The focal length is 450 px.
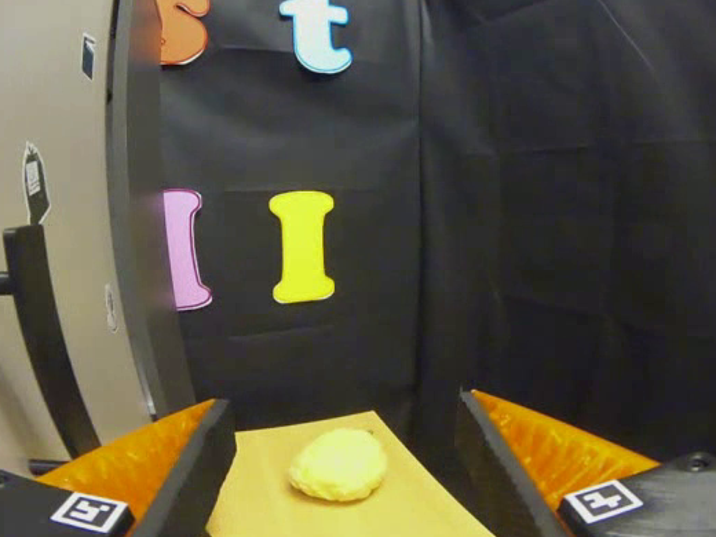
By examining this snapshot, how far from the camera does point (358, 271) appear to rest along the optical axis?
1.01 m

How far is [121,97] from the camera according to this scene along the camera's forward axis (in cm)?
33.9

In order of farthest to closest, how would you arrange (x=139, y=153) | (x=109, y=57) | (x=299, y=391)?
(x=299, y=391) > (x=139, y=153) > (x=109, y=57)

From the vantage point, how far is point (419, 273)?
1075 mm

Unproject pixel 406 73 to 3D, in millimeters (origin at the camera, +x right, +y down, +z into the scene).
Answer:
(123, -522, 959)

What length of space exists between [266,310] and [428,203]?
0.46 metres

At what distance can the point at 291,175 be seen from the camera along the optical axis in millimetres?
913

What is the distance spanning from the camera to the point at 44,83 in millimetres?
186

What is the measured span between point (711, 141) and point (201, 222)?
0.90 m

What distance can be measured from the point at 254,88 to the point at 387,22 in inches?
15.62

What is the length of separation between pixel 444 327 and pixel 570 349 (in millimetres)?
356

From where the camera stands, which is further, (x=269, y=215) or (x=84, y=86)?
(x=269, y=215)

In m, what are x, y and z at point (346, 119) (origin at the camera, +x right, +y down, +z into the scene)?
(-0.024, -0.373, 0.929)

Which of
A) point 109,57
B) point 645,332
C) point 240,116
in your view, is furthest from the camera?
point 240,116

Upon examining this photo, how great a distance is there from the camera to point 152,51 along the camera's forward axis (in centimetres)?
47.7

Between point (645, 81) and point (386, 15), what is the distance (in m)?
0.69

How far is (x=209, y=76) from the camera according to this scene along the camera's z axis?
0.80 meters

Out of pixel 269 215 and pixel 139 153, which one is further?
pixel 269 215

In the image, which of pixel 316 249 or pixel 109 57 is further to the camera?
pixel 316 249

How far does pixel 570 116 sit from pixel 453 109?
318 mm

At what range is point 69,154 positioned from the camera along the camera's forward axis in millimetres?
244

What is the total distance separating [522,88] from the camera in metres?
0.71

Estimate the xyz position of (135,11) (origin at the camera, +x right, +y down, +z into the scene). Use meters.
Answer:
(-0.228, -0.289, 0.338)
